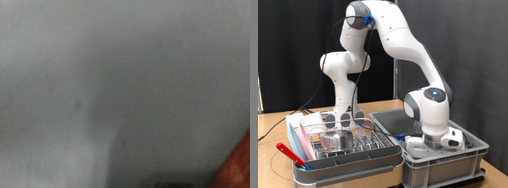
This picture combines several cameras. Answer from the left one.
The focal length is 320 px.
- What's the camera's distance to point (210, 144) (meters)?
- 0.077 m from the camera.
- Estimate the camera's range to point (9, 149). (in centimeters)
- Somewhere near 7.3 cm.
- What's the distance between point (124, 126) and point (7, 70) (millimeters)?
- Straight line: 29 mm.
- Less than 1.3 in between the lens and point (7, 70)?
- no
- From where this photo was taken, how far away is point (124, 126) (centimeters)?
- 7.5 cm from the camera.
